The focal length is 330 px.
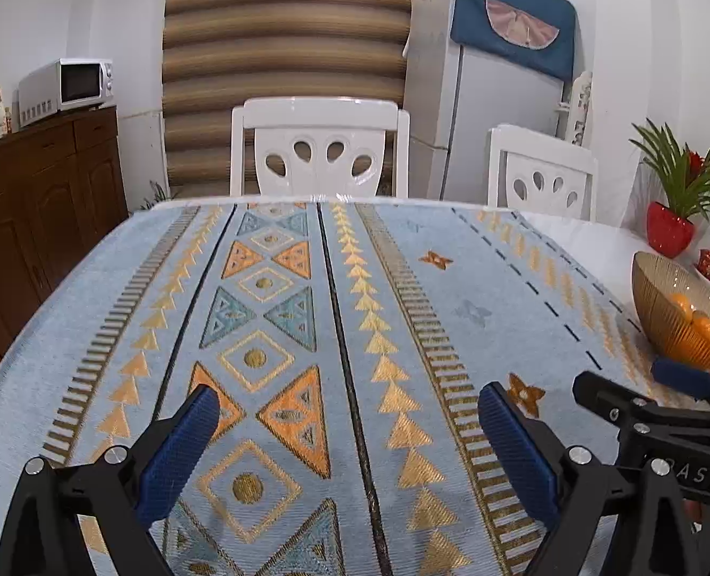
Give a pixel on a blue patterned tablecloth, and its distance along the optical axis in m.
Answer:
(292,327), 0.262 m

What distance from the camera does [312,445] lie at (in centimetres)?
17.5

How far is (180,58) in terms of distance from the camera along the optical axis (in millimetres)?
1244

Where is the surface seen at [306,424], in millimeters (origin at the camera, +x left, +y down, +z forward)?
(29, 83, 188)

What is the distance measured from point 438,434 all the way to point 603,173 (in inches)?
37.76

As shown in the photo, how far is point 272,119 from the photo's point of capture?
1.949 feet

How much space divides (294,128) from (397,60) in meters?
1.241

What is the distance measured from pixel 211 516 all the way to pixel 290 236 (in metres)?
0.330

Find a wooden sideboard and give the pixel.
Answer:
[19, 210]

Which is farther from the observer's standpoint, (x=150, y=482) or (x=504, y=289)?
(x=504, y=289)

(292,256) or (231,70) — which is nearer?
(292,256)

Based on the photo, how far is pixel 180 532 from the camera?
11.6 centimetres

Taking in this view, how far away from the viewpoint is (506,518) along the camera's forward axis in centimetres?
13.6

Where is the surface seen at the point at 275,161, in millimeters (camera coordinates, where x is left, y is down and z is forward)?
(167, -269, 655)

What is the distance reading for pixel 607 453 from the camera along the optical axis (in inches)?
6.51

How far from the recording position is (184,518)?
123 mm

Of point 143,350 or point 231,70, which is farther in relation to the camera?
point 231,70

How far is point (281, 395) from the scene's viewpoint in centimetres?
20.5

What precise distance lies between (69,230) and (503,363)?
59.99 inches
